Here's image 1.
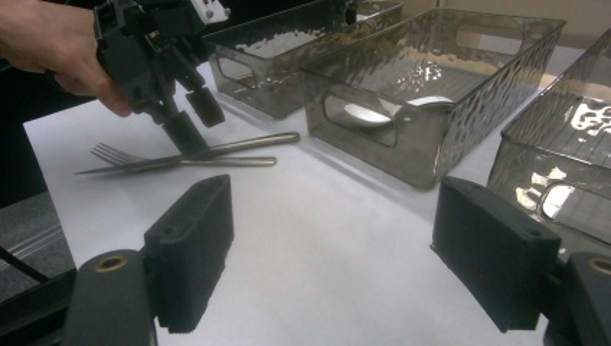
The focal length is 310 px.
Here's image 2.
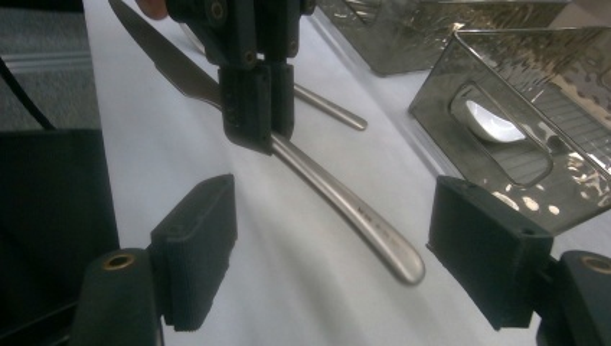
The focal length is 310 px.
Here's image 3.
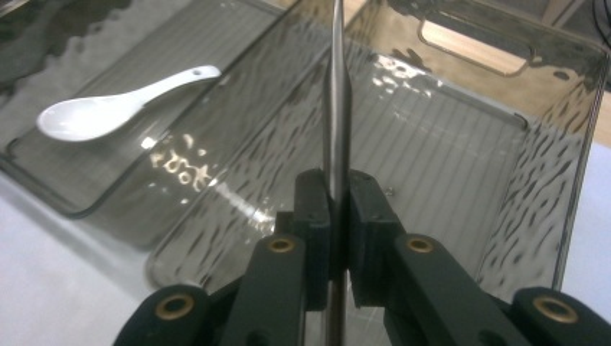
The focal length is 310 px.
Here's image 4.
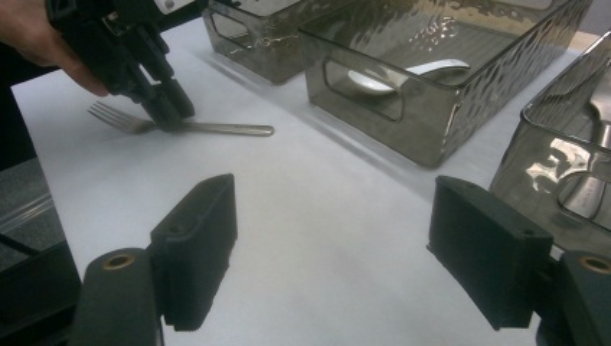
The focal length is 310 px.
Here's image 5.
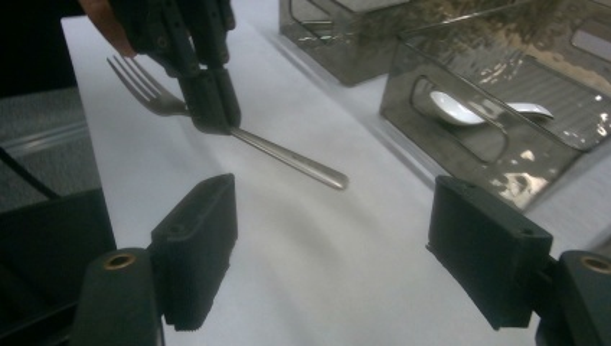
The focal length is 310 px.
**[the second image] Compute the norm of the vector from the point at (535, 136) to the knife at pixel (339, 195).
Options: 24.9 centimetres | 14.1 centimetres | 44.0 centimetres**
14.1 centimetres

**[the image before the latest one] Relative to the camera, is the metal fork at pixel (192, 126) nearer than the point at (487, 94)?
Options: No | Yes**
No

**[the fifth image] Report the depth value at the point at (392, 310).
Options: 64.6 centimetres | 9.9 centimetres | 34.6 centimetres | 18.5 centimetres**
18.5 centimetres

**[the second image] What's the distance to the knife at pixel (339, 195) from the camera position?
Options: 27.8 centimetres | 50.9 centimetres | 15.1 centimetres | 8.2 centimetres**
15.1 centimetres

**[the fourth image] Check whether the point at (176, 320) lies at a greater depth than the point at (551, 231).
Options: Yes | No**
No

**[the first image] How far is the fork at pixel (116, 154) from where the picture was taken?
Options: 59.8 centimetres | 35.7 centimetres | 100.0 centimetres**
35.7 centimetres

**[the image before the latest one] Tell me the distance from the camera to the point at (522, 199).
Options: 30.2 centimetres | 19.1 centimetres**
19.1 centimetres

